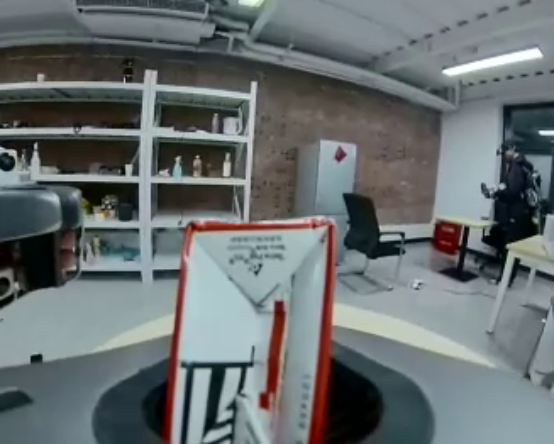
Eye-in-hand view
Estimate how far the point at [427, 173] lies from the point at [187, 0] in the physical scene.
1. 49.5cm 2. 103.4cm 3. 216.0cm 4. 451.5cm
4. 451.5cm
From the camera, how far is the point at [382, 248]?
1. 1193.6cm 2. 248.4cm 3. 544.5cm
2. 248.4cm
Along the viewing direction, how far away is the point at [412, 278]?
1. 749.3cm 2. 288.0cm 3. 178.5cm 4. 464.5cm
2. 288.0cm
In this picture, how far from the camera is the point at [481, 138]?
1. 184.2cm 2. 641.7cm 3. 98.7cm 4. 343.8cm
4. 343.8cm
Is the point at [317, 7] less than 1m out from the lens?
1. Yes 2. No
2. No
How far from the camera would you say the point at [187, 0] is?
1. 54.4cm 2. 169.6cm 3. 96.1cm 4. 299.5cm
2. 169.6cm
